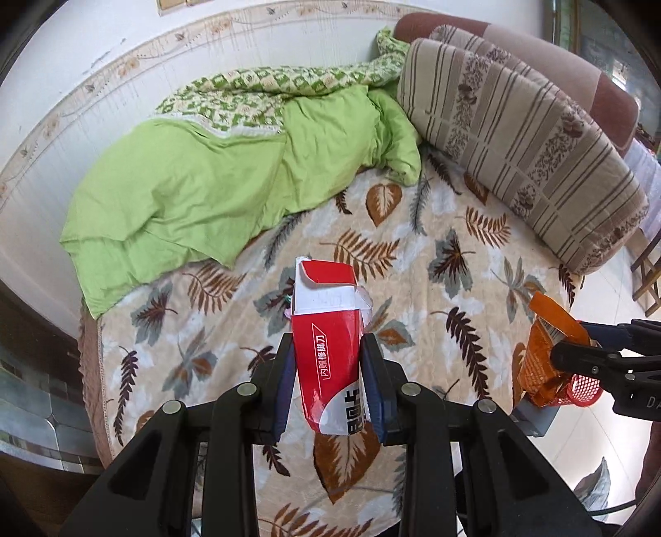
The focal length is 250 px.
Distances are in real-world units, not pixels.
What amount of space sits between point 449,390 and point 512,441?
1.258 ft

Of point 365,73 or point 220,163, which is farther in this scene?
point 365,73

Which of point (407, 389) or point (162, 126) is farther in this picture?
point (162, 126)

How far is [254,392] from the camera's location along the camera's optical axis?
7.7cm

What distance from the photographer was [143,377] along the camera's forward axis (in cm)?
41.1

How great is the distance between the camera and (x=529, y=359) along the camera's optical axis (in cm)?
13.4

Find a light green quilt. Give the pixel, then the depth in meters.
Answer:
(198, 182), 0.466 meters

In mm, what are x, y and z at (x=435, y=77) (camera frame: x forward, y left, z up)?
(480, -282, 528)

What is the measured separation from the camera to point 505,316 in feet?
1.388

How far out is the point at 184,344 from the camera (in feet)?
1.490

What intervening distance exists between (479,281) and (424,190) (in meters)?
0.309

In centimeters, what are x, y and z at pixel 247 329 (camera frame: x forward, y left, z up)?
(46.7, 15.8, -10.5)

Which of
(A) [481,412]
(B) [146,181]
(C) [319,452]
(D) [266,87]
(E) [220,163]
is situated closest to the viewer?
(A) [481,412]

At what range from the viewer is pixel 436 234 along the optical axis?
0.559m

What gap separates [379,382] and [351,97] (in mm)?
754

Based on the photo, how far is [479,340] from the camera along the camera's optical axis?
40.5 cm

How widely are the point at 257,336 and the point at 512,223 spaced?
2.295 ft

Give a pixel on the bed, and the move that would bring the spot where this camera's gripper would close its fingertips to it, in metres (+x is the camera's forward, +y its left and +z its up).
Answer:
(434, 256), offset (0.393, -0.230, 0.075)

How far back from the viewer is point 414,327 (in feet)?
1.456
